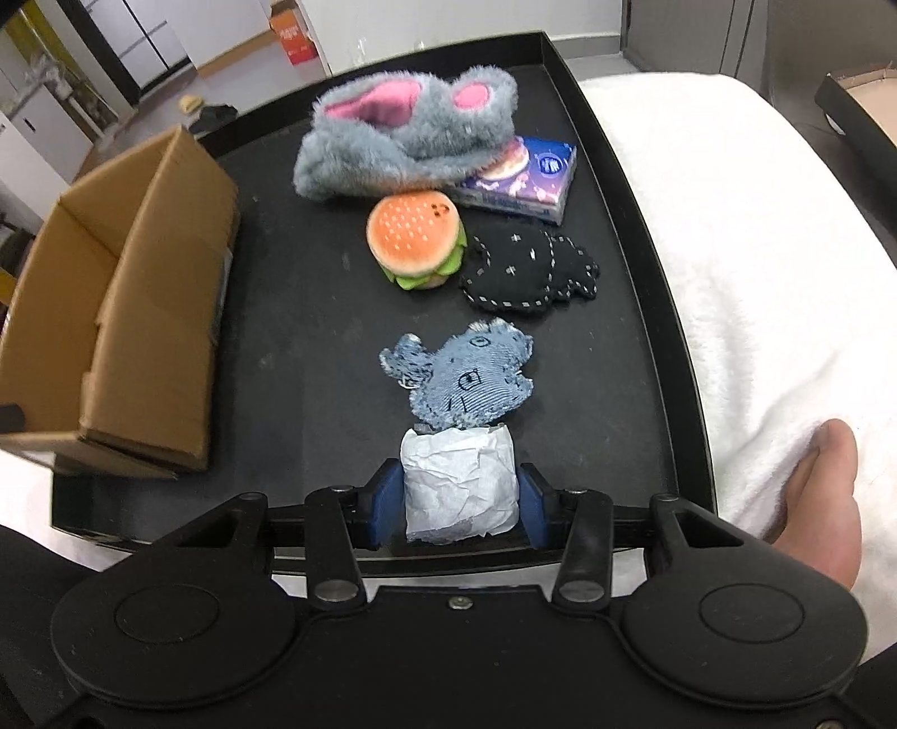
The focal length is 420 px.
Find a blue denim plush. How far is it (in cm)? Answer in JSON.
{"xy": [465, 379], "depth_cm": 17.5}
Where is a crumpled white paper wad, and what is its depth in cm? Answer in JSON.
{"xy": [458, 485], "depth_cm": 12.4}
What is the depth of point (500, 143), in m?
0.20
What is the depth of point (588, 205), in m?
0.22
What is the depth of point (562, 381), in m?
0.19
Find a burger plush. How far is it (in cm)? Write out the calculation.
Location: (417, 239)
Edges: (373, 255), (462, 224)
Apparent size = sqrt((462 - 373)^2 + (255 - 224)^2) = 94 px
Physical size ≈ 4.6 cm
Depth = focal length * physical size / apparent size = 420 * 4.6 / 94 = 20.6 cm
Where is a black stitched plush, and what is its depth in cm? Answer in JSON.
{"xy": [530, 271], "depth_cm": 19.6}
